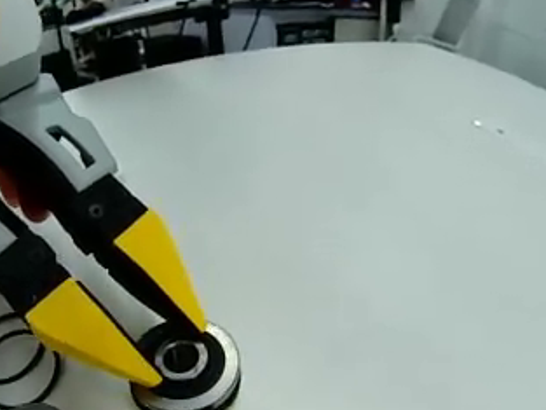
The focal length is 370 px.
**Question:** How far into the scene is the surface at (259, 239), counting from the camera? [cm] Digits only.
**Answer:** 20.9

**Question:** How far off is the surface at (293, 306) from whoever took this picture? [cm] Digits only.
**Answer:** 16.9

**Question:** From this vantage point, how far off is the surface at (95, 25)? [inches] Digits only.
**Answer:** 20.7

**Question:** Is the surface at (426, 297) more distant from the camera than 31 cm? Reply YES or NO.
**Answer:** NO

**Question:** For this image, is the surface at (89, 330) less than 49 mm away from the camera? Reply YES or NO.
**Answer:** NO

